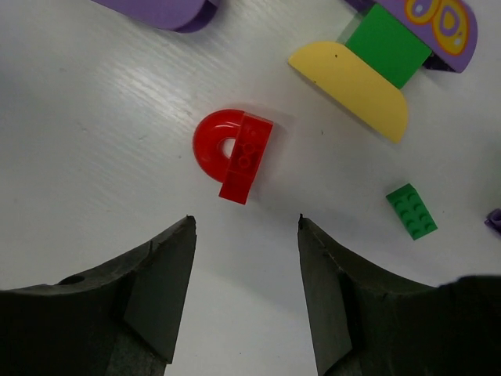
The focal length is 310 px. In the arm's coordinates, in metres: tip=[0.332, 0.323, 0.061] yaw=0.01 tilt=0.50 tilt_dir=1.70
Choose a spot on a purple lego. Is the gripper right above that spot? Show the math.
Purple lego: at (182, 16)
Spot straight below the gripper: (253, 189)
Gap right in the picture: about -0.026 m
Gap up in the picture: about 0.091 m
Picture right, in the arm's axes = (cos(yaw), sin(yaw)) = (cos(0.01), sin(0.01)) = (1.000, 0.010)
Picture up, in the arm's axes = (-sin(yaw), cos(yaw)) = (-0.010, 1.000)
Move = gap right * picture right + gap up * picture up = -0.026 * (1.000, 0.010) + 0.091 * (-0.010, 1.000) = (-0.027, 0.091) m
Goal = tip + move = (0.332, 0.323) + (-0.027, 0.091) = (0.305, 0.414) m
Length of the move = sqrt((-0.027)^2 + 0.091^2) = 0.095 m
Lined up (within 0.02 m)? 0.095 >= 0.02, so no
